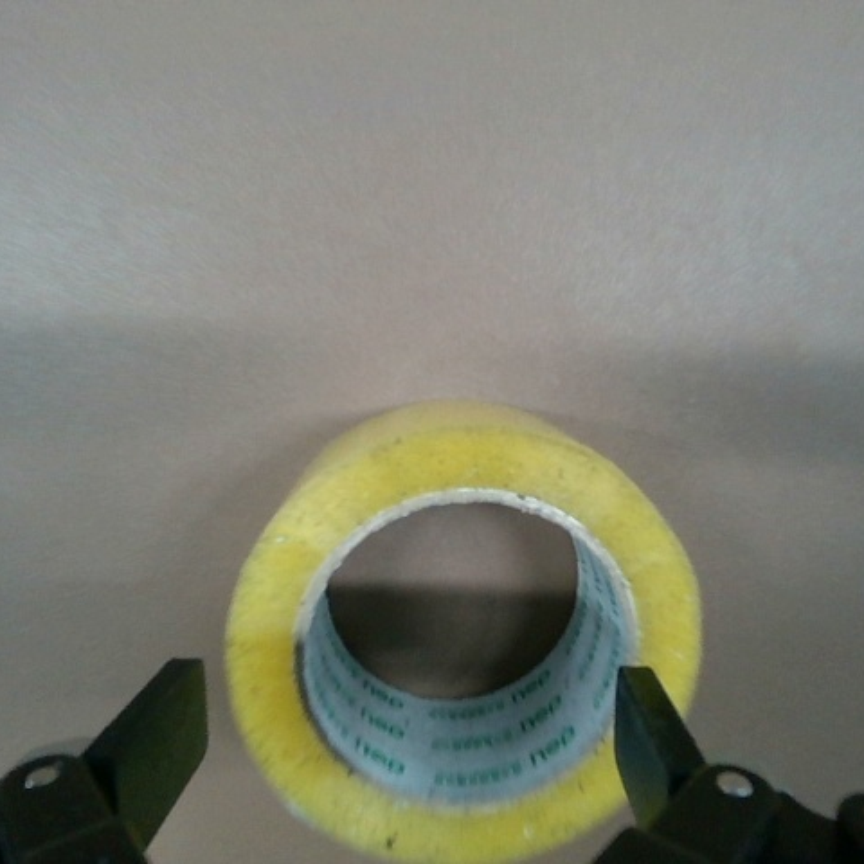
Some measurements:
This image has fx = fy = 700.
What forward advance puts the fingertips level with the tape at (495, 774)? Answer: 0.7cm
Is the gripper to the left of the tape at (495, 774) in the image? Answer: Yes
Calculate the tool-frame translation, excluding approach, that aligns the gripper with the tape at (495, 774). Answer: Right: 2.0cm / down: 2.2cm
